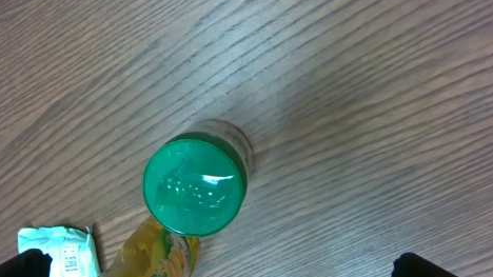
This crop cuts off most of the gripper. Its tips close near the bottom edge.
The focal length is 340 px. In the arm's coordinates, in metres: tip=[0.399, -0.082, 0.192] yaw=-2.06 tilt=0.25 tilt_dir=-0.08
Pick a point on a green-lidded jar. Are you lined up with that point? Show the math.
Green-lidded jar: pixel (198, 167)
Going straight down, the gripper lands at: (254, 138)
Error right in the picture ≈ -0.031 m
Error up in the picture ≈ -0.004 m
Picture right, in the arm's axes = (cos(yaw), sin(yaw)) = (cos(-2.06), sin(-2.06)) = (-0.470, -0.883)
Picture up, in the arm's axes = (-sin(yaw), cos(yaw)) = (0.883, -0.470)
Move = error right * picture right + error up * picture up = -0.031 * (-0.470, -0.883) + (-0.004) * (0.883, -0.470) = (0.011, 0.029) m
Target = tip + move = (0.399, -0.082) + (0.011, 0.029) = (0.410, -0.053) m
Distance to move = sqrt(0.011^2 + 0.029^2) = 0.031 m
Lined up (within 0.02 m)? 0.031 >= 0.02, so no
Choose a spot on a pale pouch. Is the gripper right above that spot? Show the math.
Pale pouch: pixel (67, 243)
Going straight down, the gripper lands at: (254, 138)
Error right in the picture ≈ -0.167 m
Error up in the picture ≈ -0.100 m
Picture right, in the arm's axes = (cos(yaw), sin(yaw)) = (cos(-2.06), sin(-2.06)) = (-0.470, -0.883)
Picture up, in the arm's axes = (-sin(yaw), cos(yaw)) = (0.883, -0.470)
Move = error right * picture right + error up * picture up = -0.167 * (-0.470, -0.883) + (-0.100) * (0.883, -0.470) = (-0.010, 0.194) m
Target = tip + move = (0.399, -0.082) + (-0.010, 0.194) = (0.389, 0.112) m
Distance to move = sqrt((-0.010)^2 + 0.194^2) = 0.194 m
Lined up (within 0.02 m)? 0.194 >= 0.02, so no
